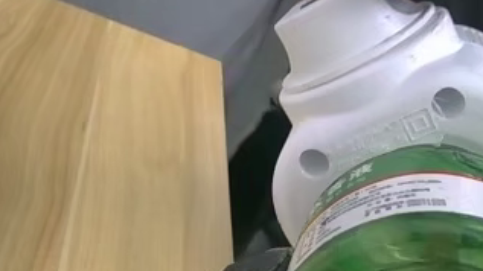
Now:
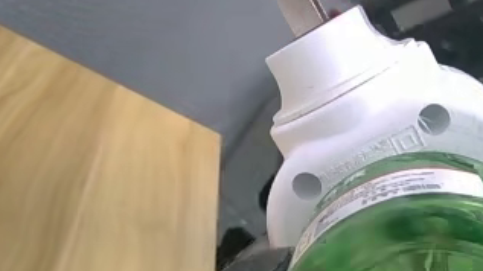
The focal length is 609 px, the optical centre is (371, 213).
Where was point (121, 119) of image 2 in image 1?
[115, 55]
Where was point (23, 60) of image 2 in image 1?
[4, 2]
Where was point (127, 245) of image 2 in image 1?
[136, 185]
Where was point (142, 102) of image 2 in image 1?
[135, 35]
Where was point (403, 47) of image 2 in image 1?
moved
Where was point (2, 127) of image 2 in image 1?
out of view
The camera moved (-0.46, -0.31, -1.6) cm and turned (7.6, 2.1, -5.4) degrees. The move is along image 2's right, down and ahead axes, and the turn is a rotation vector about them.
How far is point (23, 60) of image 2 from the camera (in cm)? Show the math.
Match in image 1: (4, 2)
Lens distortion: small
With the camera's turn undone = (4, 2) rotated by (-7.6, -2.1, 5.4) degrees = (6, 52)
Parallax in x = 6 − 23 = -17 px
Pixels from centre = 6 − 371 = -365 px
Depth = (focal length × move right − pixels from centre × move ahead) / parallax = (609 × (-0.46) − (-365) × (-1.6)) / (-17) = (-280.14 − 584) / (-17) = -864.14 / (-17) = 50.8 cm
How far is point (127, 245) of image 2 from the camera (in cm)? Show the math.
Match in image 1: (136, 185)
Lens distortion: small
With the camera's turn undone = (136, 185) rotated by (-7.6, -2.1, 5.4) degrees = (110, 243)
Parallax in x = 110 − 127 = -17 px
Pixels from centre = 110 − 371 = -261 px
Depth = (focal length × move right − pixels from centre × move ahead) / parallax = (609 × (-0.46) − (-261) × (-1.6)) / (-17) = (-280.14 − 417.6) / (-17) = -697.74 / (-17) = 41.0 cm
